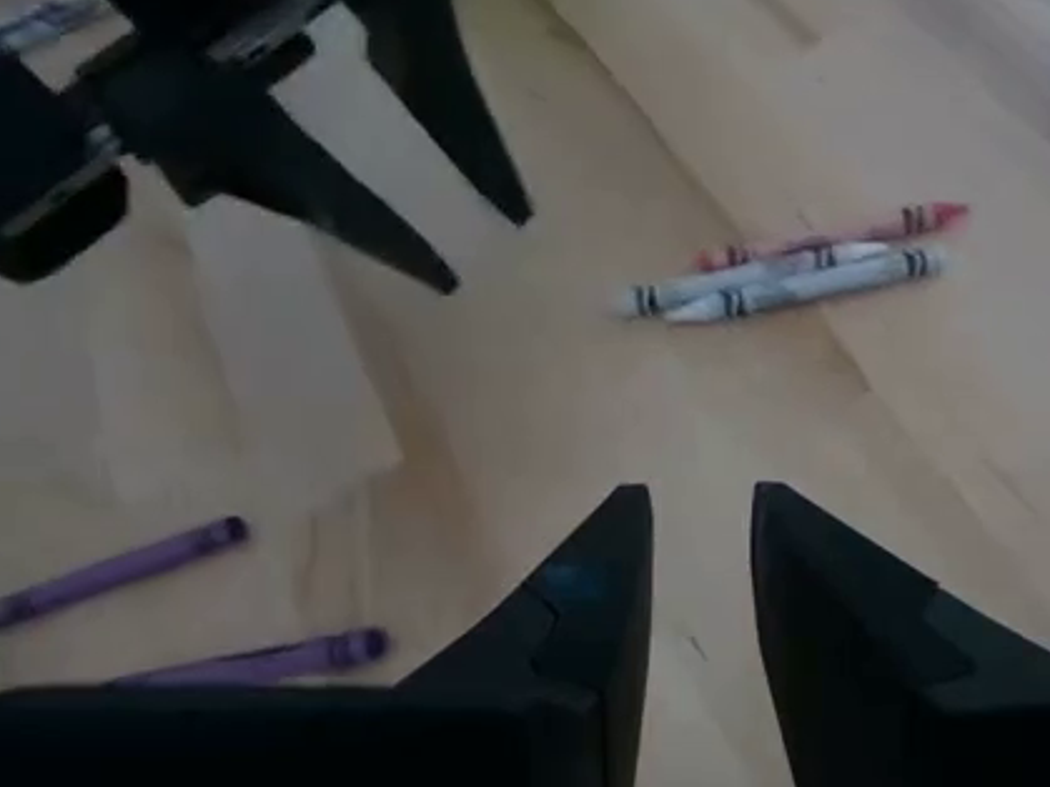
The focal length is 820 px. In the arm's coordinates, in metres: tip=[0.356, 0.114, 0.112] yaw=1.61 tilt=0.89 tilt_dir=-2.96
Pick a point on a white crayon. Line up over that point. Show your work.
White crayon: at (913, 264)
Going straight down, the gripper lands at: (746, 670)
Gap right in the picture ≈ 0.063 m
Gap up in the picture ≈ 0.126 m
Picture right, in the arm's axes = (cos(yaw), sin(yaw)) = (cos(1.61), sin(1.61)) = (-0.039, 0.999)
Picture up, in the arm's axes = (-sin(yaw), cos(yaw)) = (-0.999, -0.039)
Move = gap right × picture right + gap up × picture up = 0.063 × (-0.039, 0.999) + 0.126 × (-0.999, -0.039) = (-0.128, 0.058) m
Target = tip + move = (0.356, 0.114) + (-0.128, 0.058) = (0.228, 0.172) m
Length of the move = √((-0.128)² + 0.058²) = 0.141 m
Already lined up (within 0.02 m)? 0.141 ≥ 0.02, so no
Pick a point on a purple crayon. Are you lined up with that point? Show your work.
Purple crayon: at (139, 565)
Going straight down, the gripper lands at: (746, 670)
Gap right in the picture ≈ -0.189 m
Gap up in the picture ≈ 0.034 m
Picture right, in the arm's axes = (cos(yaw), sin(yaw)) = (cos(1.61), sin(1.61)) = (-0.039, 0.999)
Picture up, in the arm's axes = (-sin(yaw), cos(yaw)) = (-0.999, -0.039)
Move = gap right × picture right + gap up × picture up = -0.189 × (-0.039, 0.999) + 0.034 × (-0.999, -0.039) = (-0.027, -0.190) m
Target = tip + move = (0.356, 0.114) + (-0.027, -0.190) = (0.329, -0.076) m
Length of the move = √((-0.027)² + (-0.190)²) = 0.192 m
Lined up (within 0.02 m)? 0.192 ≥ 0.02, so no
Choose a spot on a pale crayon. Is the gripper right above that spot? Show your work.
Pale crayon: at (925, 216)
Going straight down, the gripper lands at: (746, 670)
Gap right in the picture ≈ 0.071 m
Gap up in the picture ≈ 0.145 m
Picture right, in the arm's axes = (cos(yaw), sin(yaw)) = (cos(1.61), sin(1.61)) = (-0.039, 0.999)
Picture up, in the arm's axes = (-sin(yaw), cos(yaw)) = (-0.999, -0.039)
Move = gap right × picture right + gap up × picture up = 0.071 × (-0.039, 0.999) + 0.145 × (-0.999, -0.039) = (-0.148, 0.065) m
Target = tip + move = (0.356, 0.114) + (-0.148, 0.065) = (0.208, 0.179) m
Length of the move = √((-0.148)² + 0.065²) = 0.162 m
Lined up (within 0.02 m)? 0.162 ≥ 0.02, so no
